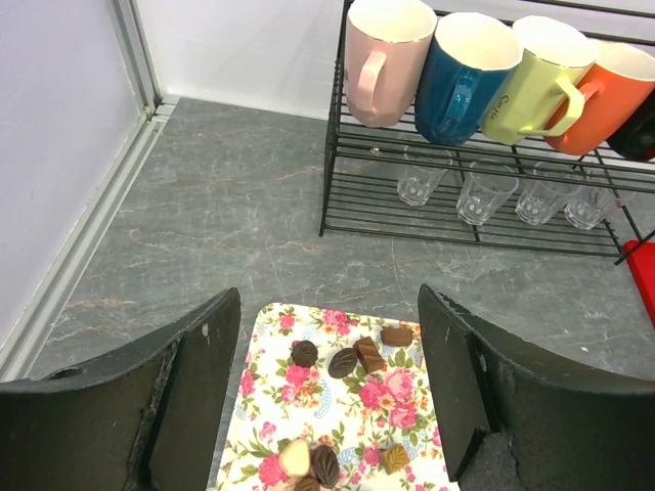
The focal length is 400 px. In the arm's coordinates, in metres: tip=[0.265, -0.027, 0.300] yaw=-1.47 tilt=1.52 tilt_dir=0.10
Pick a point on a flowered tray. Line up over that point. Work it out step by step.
Flowered tray: at (360, 413)
Where the gripper would land: (296, 444)
Gap right in the picture ≈ 0.064 m
Gap up in the picture ≈ 0.032 m
Picture right, in the arm's axes = (cos(yaw), sin(yaw)) = (cos(-1.47), sin(-1.47)) = (0.101, -0.995)
Picture up, in the arm's axes = (-sin(yaw), cos(yaw)) = (0.995, 0.101)
Move = gap right · picture right + gap up · picture up = 0.064 · (0.101, -0.995) + 0.032 · (0.995, 0.101) = (0.038, -0.060) m
Target = tip + move = (0.265, -0.027) + (0.038, -0.060) = (0.303, -0.087) m
Length of the move = √(0.038² + (-0.060)²) = 0.071 m
Lined up to begin with (within 0.02 m)? 0.071 ≥ 0.02, so no
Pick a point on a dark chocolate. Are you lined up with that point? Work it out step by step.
Dark chocolate: at (344, 362)
Where the gripper would land: (296, 444)
Gap right in the picture ≈ 0.045 m
Gap up in the picture ≈ 0.081 m
Picture right, in the arm's axes = (cos(yaw), sin(yaw)) = (cos(-1.47), sin(-1.47)) = (0.101, -0.995)
Picture up, in the arm's axes = (-sin(yaw), cos(yaw)) = (0.995, 0.101)
Move = gap right · picture right + gap up · picture up = 0.045 · (0.101, -0.995) + 0.081 · (0.995, 0.101) = (0.085, -0.037) m
Target = tip + move = (0.265, -0.027) + (0.085, -0.037) = (0.350, -0.064) m
Length of the move = √(0.085² + (-0.037)²) = 0.093 m
Lined up (within 0.02 m)? 0.093 ≥ 0.02, so no
